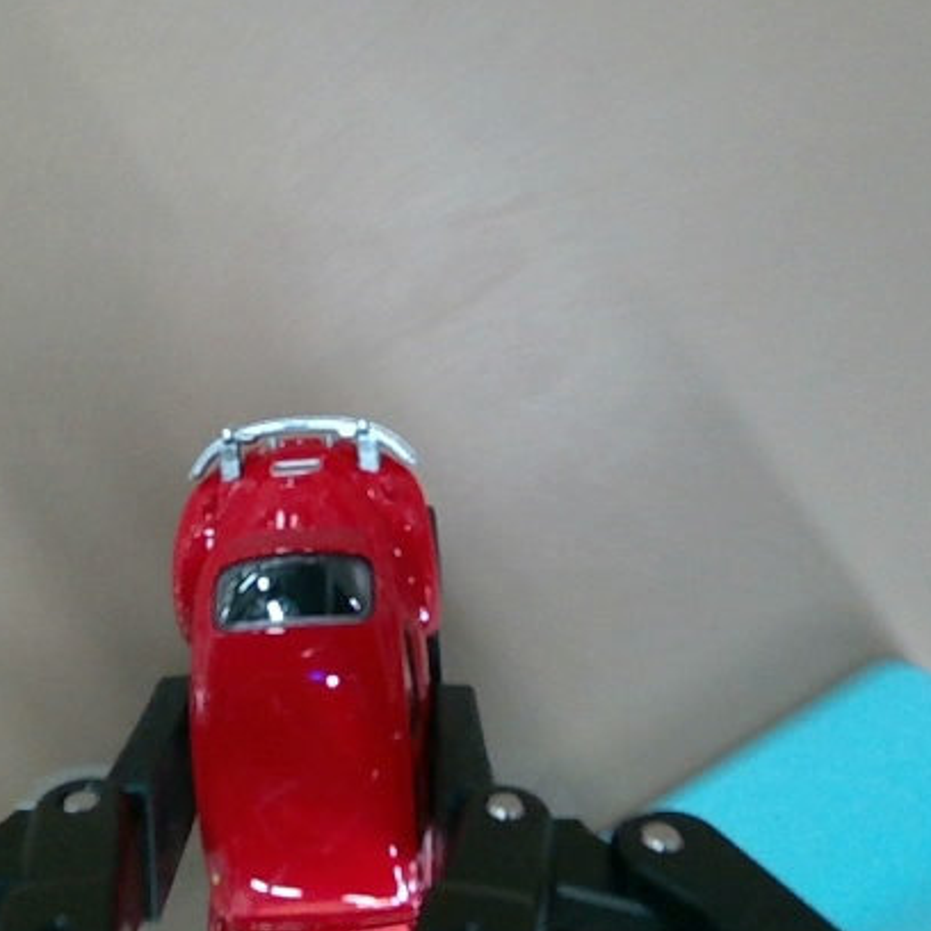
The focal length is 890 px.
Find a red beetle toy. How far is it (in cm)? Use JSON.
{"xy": [306, 571], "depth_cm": 13.4}
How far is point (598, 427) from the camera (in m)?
0.25
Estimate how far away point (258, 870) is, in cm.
13.0
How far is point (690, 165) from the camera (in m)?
0.25
